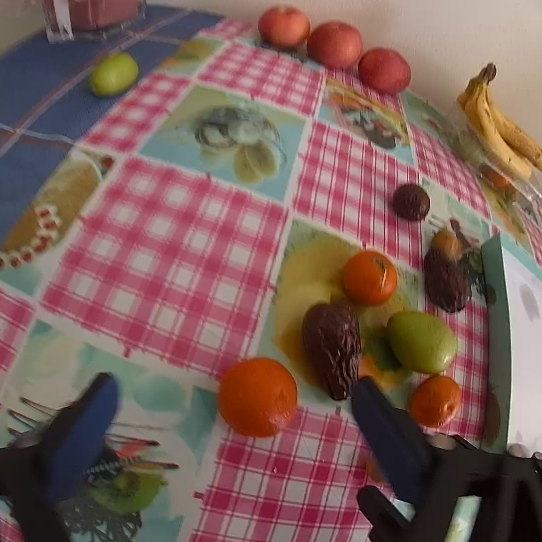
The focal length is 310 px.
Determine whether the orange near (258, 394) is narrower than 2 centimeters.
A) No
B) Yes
A)
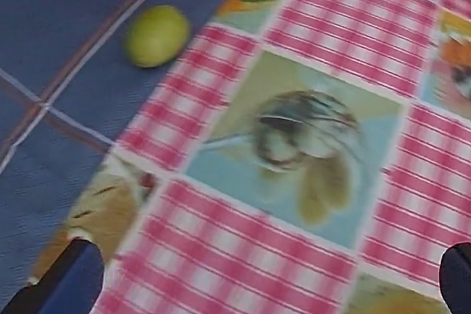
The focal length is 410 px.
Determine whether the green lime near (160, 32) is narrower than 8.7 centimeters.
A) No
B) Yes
B)
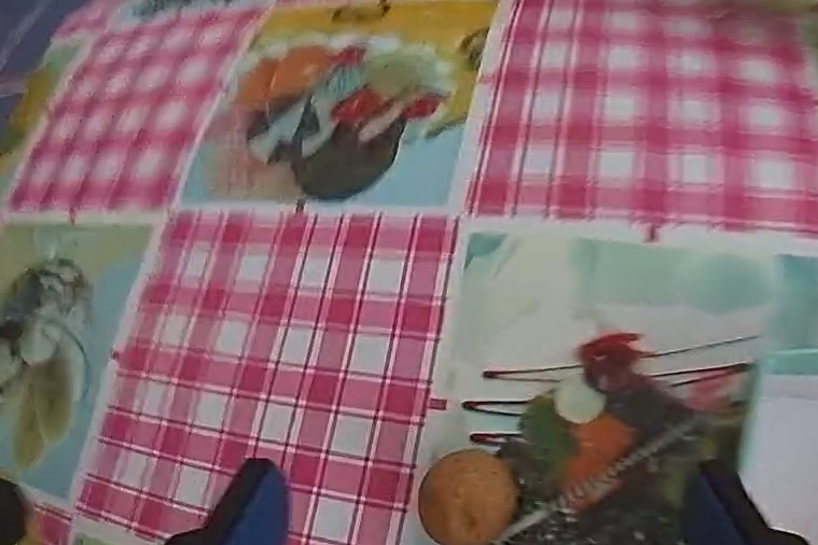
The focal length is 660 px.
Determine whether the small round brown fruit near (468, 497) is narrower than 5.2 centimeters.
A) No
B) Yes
B)
